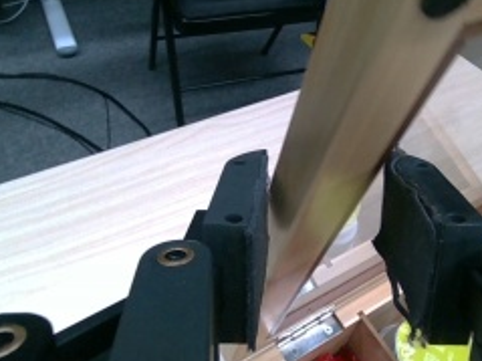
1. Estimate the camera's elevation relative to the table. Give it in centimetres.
The lens's height over the table is 31.1 centimetres.
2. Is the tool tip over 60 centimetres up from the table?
No.
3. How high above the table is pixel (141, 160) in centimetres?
Relative to the table, the height of pixel (141, 160) is 0.0 centimetres.
